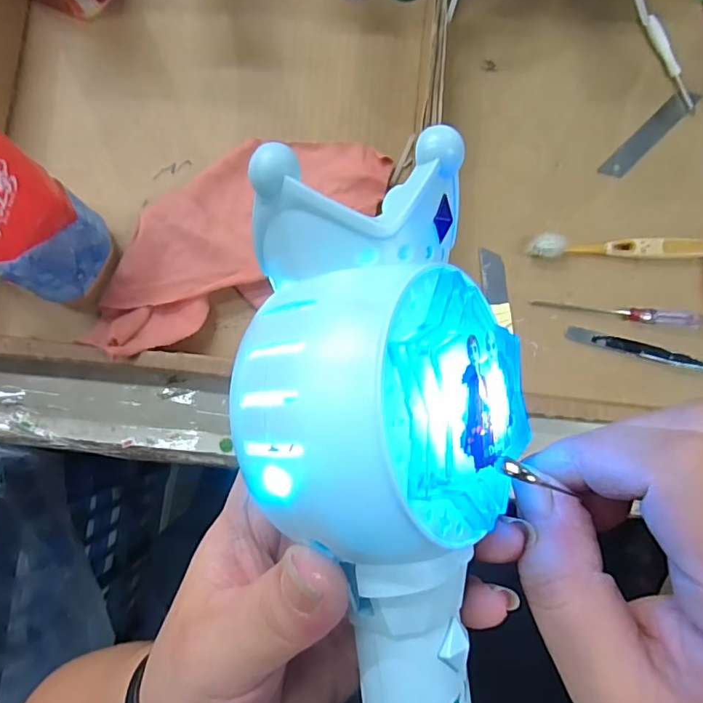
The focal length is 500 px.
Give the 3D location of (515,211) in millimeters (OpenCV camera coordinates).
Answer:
(126, -107, 401)

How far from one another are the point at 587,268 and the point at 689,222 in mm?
91

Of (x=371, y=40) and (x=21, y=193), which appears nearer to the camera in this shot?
(x=21, y=193)

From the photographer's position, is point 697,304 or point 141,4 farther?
point 141,4

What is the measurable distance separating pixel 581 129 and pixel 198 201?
1.002 feet

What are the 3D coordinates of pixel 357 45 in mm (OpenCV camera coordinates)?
(4, -249, 423)

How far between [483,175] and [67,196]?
0.302 meters

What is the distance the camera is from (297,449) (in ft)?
0.333

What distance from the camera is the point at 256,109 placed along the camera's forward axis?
0.416 meters

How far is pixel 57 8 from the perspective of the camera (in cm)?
42.0

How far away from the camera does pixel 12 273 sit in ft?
1.015

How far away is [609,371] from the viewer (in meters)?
0.386

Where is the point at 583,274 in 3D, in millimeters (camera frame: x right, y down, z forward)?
(176, -58, 396)

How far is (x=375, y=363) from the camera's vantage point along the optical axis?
99 millimetres

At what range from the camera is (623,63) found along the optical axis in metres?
0.419

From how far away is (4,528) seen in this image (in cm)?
36.8

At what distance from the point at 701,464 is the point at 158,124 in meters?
0.436

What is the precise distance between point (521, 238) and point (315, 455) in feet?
1.131

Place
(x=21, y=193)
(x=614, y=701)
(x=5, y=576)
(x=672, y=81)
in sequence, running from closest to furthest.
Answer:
(x=614, y=701) < (x=21, y=193) < (x=5, y=576) < (x=672, y=81)

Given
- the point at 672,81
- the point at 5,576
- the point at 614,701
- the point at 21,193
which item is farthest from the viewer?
the point at 672,81

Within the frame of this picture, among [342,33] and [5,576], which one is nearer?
[5,576]

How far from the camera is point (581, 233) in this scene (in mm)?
399

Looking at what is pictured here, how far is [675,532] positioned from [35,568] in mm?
476
